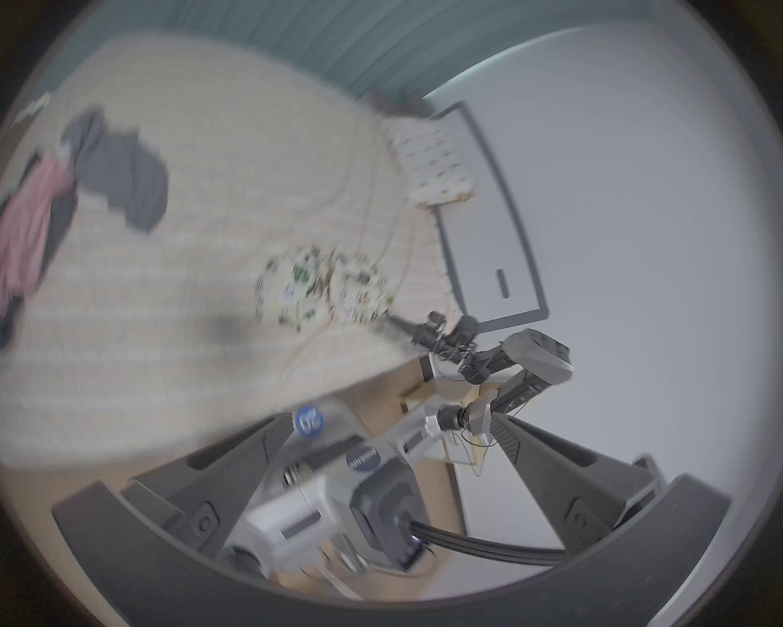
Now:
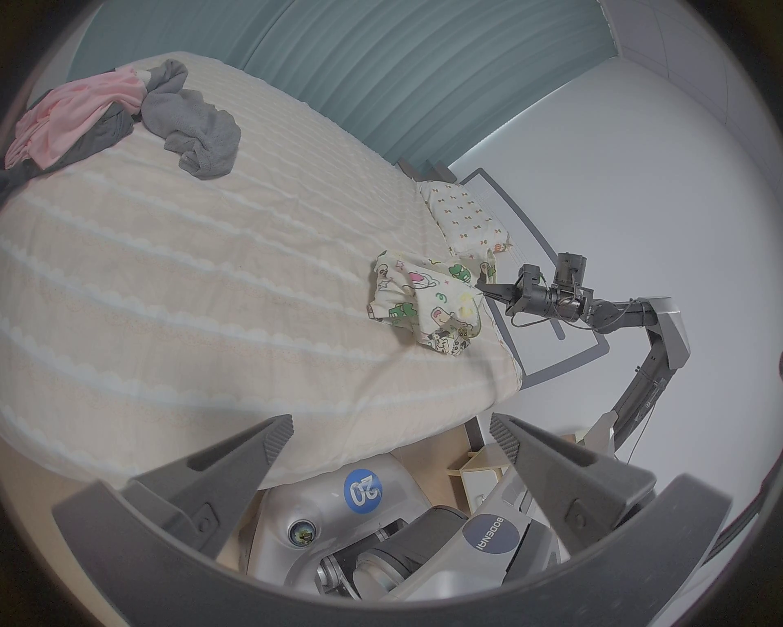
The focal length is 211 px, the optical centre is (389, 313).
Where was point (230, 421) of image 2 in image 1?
[211, 398]
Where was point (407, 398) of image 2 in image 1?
[322, 365]
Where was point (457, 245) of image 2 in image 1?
[414, 194]
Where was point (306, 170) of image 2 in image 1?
[236, 167]
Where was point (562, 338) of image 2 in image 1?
[506, 296]
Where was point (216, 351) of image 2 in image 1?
[195, 364]
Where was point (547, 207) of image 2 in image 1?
[523, 159]
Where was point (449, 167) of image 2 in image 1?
[426, 97]
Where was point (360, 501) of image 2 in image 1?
[306, 428]
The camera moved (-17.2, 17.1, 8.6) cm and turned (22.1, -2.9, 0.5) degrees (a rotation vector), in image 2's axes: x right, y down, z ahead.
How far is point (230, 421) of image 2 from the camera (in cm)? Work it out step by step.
In image 1: (211, 398)
Lens distortion: too large to triangulate
Estimated depth ≈ 15.9 cm
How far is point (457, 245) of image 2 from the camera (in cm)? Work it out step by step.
In image 1: (414, 194)
Lens distortion: too large to triangulate
Estimated depth ≈ 105.9 cm
